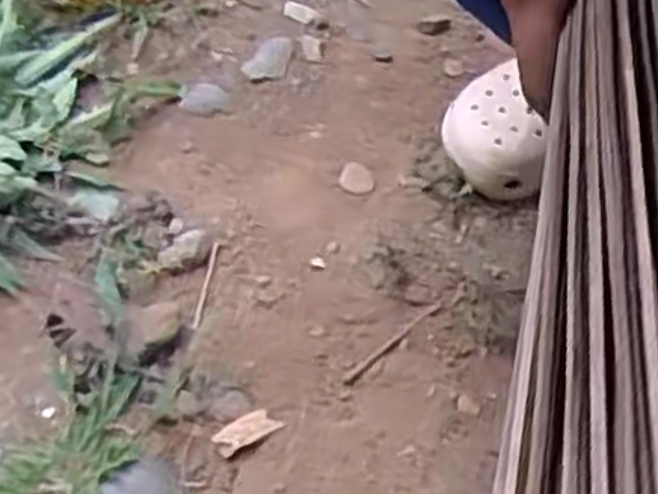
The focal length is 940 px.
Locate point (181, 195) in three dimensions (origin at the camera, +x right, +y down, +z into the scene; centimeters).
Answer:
(-10.2, -3.9, 69.5)

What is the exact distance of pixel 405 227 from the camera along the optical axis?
0.678 metres

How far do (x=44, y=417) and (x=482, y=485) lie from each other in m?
0.261

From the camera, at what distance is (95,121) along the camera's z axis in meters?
0.744

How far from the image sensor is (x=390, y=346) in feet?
2.060

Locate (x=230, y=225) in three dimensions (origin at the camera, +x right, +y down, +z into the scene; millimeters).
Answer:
(-66, -17, 679)

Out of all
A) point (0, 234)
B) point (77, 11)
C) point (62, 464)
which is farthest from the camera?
point (77, 11)

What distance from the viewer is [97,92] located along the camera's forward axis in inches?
29.51

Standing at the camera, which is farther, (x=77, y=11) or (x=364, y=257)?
(x=77, y=11)

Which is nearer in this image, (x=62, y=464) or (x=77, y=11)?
(x=62, y=464)

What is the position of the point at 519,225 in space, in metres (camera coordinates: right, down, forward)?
(0.139, -0.015, 0.677)

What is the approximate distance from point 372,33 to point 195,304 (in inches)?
11.52

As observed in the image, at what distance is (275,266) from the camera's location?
2.174 feet

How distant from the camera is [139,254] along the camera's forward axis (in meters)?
0.661

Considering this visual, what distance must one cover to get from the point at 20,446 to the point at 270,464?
14.3 centimetres

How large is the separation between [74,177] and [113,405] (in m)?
0.188

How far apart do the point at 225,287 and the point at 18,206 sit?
14.8 centimetres

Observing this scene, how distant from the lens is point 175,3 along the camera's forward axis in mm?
800

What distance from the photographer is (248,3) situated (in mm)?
808

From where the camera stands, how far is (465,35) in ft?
2.596

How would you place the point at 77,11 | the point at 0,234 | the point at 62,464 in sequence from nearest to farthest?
the point at 62,464 → the point at 0,234 → the point at 77,11

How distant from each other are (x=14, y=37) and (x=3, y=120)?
9.1 centimetres

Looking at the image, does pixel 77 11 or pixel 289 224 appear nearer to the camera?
pixel 289 224
